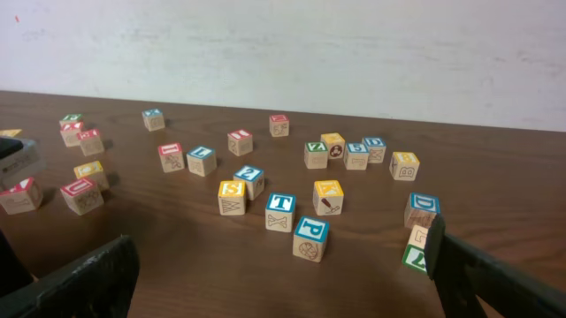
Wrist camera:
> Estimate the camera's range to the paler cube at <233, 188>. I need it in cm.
34.5 cm.
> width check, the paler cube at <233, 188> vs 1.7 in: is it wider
No.
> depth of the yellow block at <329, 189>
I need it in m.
0.347 m.
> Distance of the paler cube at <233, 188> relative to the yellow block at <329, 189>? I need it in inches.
4.6 in.
